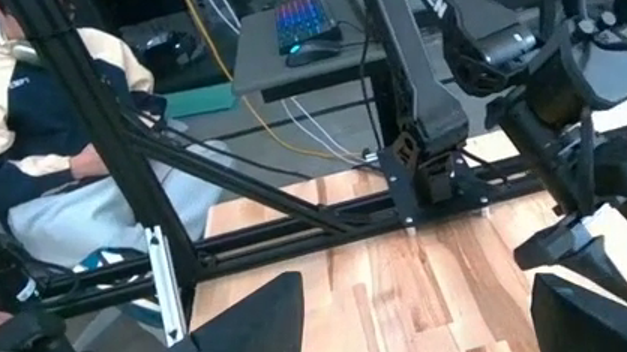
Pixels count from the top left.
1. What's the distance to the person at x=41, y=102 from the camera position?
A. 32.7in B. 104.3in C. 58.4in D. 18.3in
C. 58.4in
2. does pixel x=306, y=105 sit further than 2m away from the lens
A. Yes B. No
A. Yes
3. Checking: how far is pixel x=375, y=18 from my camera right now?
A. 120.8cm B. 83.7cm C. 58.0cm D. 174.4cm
C. 58.0cm
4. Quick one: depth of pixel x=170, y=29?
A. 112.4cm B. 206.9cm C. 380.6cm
C. 380.6cm
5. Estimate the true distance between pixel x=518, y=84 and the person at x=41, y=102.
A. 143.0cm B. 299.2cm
A. 143.0cm
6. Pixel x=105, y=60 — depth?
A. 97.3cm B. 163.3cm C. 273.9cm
B. 163.3cm
